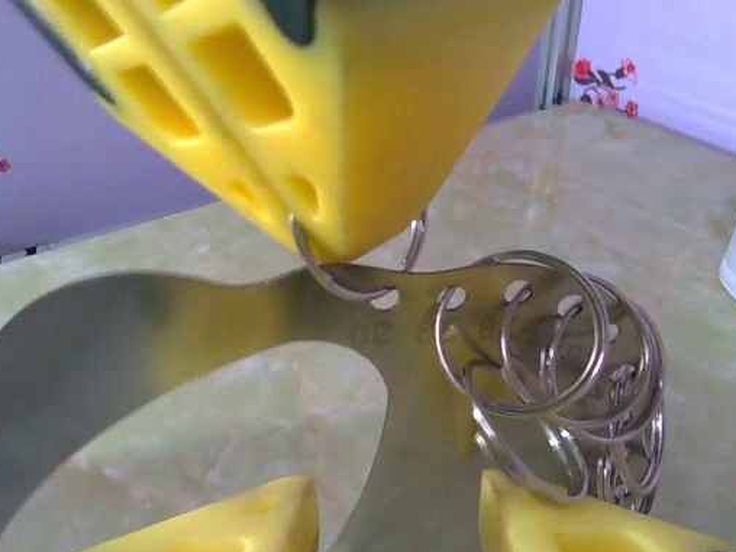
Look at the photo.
The surface at (39, 241) appears at a camera distance of 57.6 cm.
From where the picture was taken, the surface at (444, 394) is about 10.8 cm away.
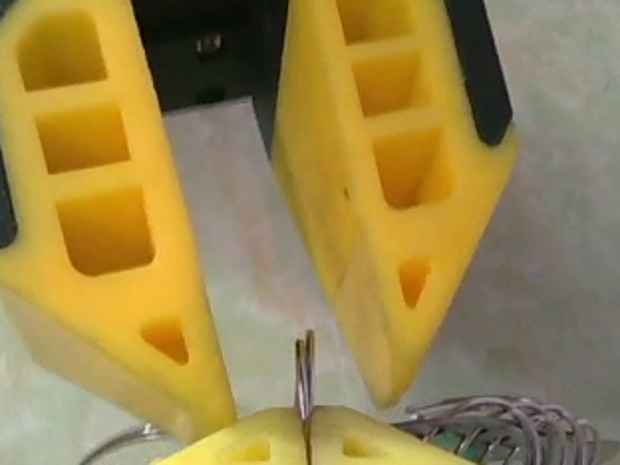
The surface at (465, 388) appears at a camera distance of 32.8 cm.
From where the picture was taken, the surface at (392, 195) is about 11.4 cm away.
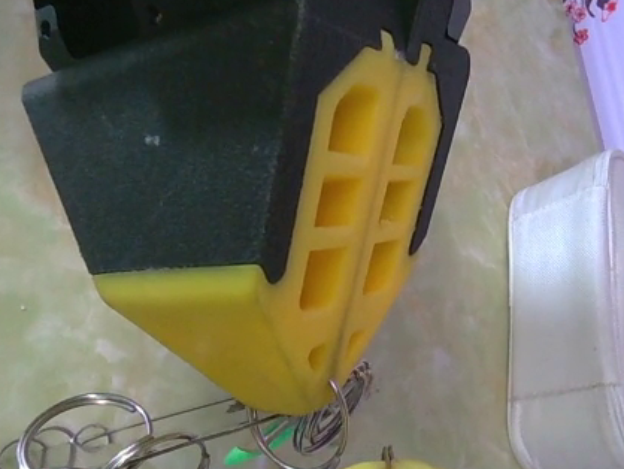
The surface at (375, 392) appears at a camera distance of 34.6 cm.
From where the picture was taken, the surface at (382, 421) is about 34.1 cm away.
